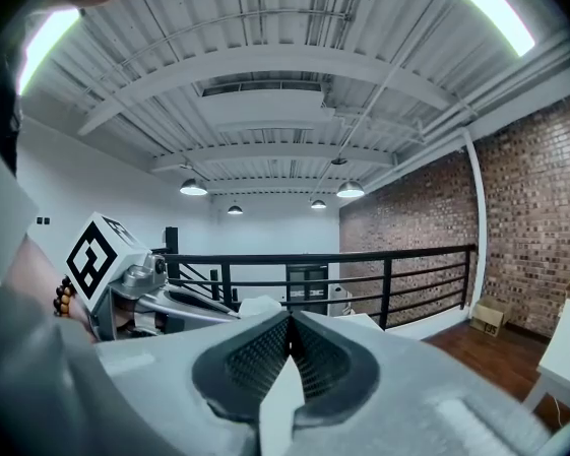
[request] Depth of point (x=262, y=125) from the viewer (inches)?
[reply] approximately 78.3in
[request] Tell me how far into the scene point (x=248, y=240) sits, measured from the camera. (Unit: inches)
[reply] approximately 239.5in
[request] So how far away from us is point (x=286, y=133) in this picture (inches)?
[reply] approximately 105.7in
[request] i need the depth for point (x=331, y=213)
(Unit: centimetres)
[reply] approximately 635.5cm
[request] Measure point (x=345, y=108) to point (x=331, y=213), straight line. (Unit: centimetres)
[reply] approximately 483.2cm
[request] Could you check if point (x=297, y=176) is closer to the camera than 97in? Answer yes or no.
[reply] no
